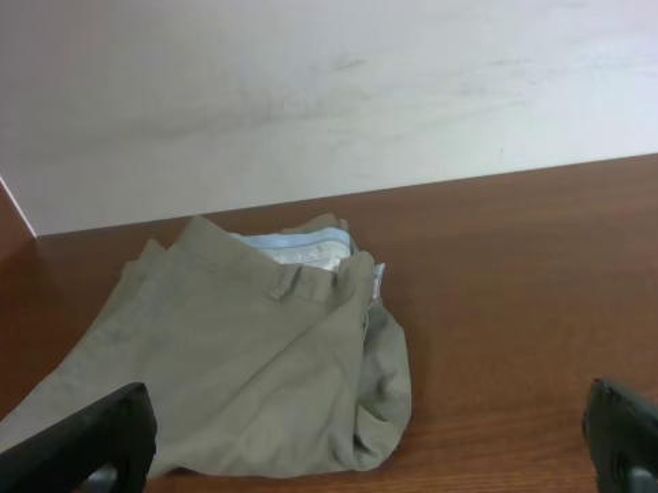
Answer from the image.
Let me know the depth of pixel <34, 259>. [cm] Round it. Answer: 65 cm.
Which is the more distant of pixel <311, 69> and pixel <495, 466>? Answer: Pixel <311, 69>.
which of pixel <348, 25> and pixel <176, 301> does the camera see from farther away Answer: Pixel <348, 25>.
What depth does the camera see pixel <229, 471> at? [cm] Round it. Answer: 26 cm.
